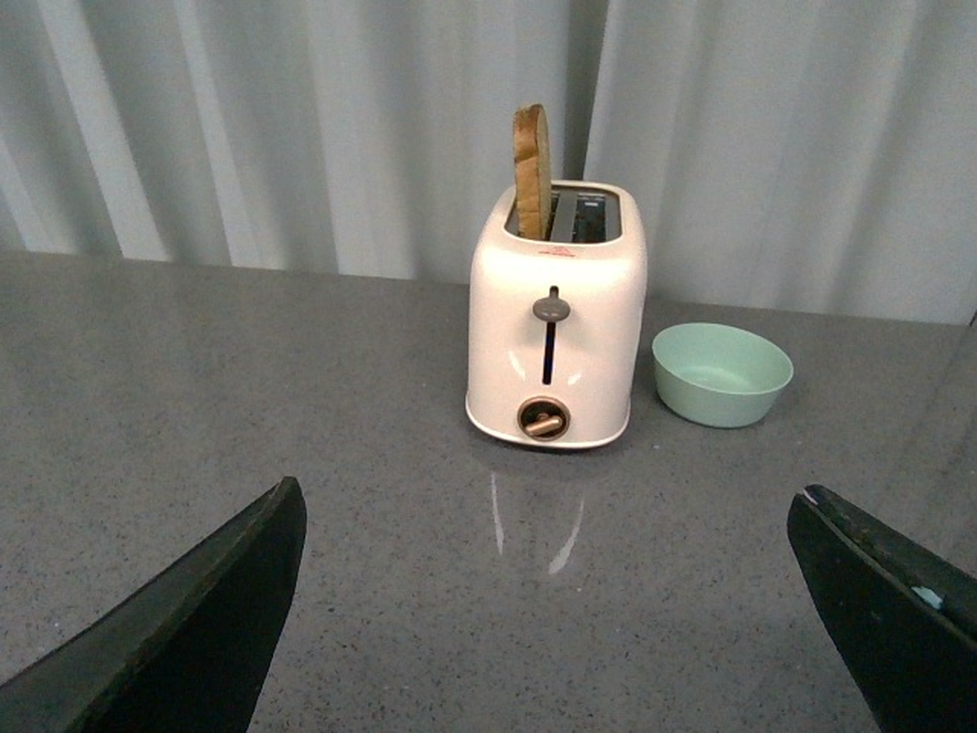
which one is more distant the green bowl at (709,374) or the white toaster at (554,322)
green bowl
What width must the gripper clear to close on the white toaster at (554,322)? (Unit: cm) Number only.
11.9
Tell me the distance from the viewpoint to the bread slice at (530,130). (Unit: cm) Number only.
43.8
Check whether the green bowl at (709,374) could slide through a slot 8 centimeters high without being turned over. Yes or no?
yes
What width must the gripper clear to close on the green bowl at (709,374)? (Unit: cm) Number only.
11.4
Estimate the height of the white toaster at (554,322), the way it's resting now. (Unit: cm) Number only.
16.5
